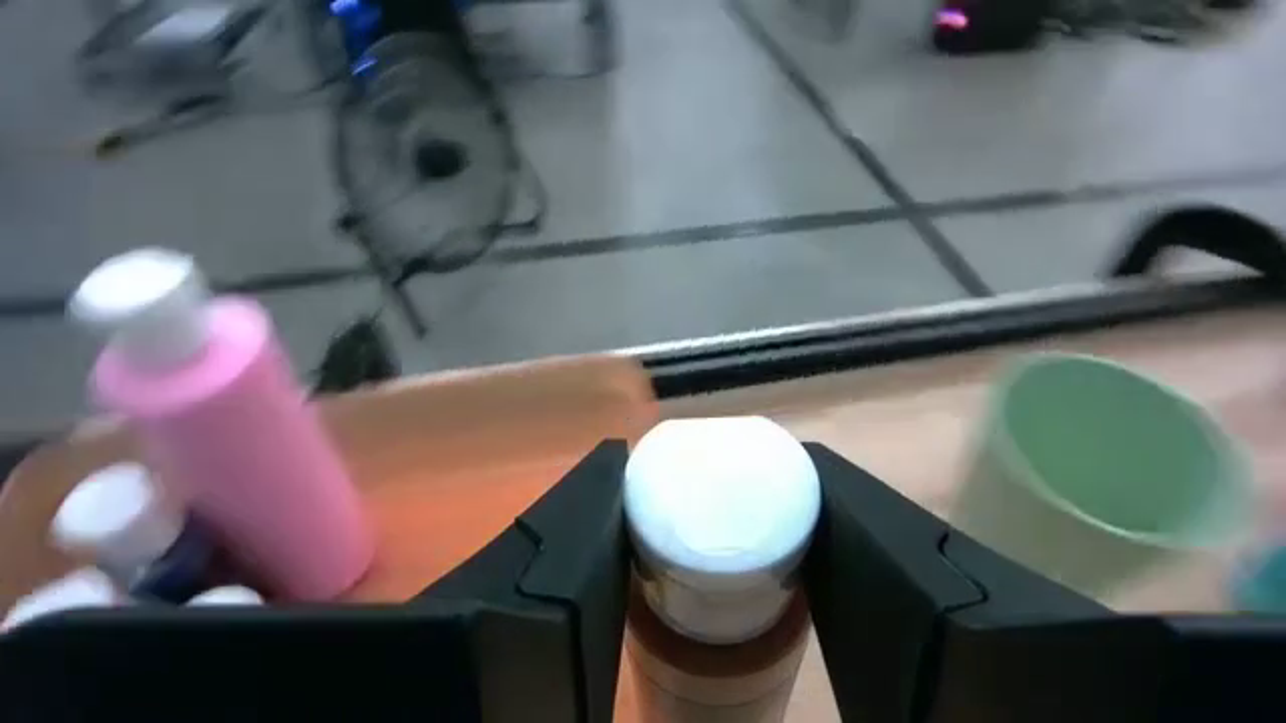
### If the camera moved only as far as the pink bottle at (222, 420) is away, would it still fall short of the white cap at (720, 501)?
no

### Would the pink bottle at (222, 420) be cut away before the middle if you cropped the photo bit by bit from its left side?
yes

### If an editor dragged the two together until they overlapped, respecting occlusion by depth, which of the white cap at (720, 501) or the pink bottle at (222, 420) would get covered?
the pink bottle

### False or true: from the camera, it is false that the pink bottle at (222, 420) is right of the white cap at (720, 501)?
true

